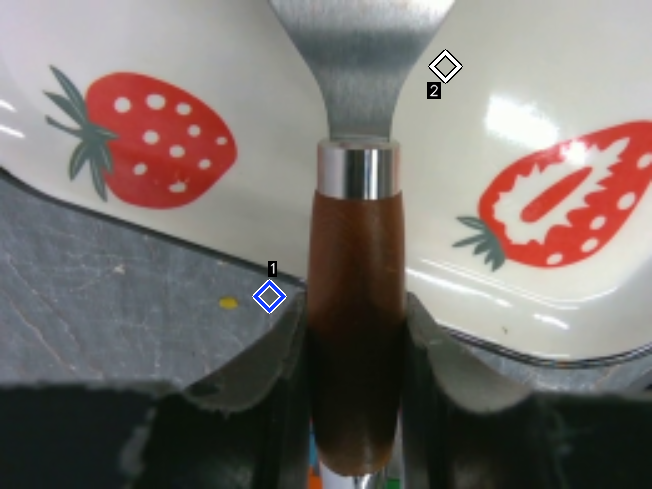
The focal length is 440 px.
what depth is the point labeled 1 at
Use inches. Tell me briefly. Maybe 8 in.
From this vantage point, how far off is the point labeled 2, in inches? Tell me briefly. 5 in or so.
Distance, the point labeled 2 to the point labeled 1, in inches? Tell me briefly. Approximately 5 in.
